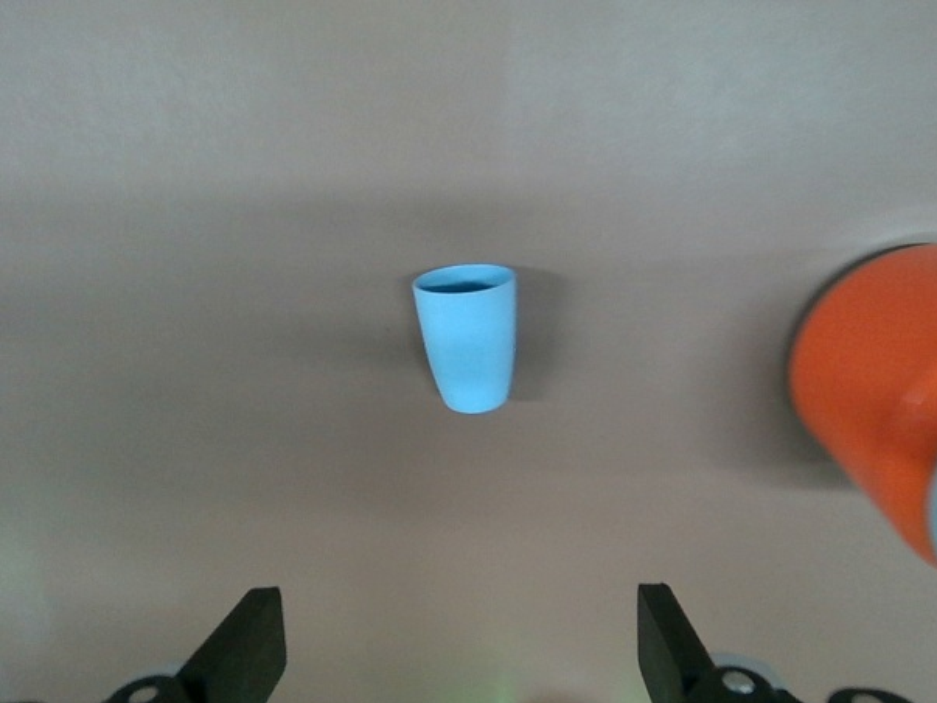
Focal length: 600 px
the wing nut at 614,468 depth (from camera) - No wing nut visible.
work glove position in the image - Not in frame.
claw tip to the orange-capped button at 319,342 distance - Not in this picture.
cup position in the image - 468,335
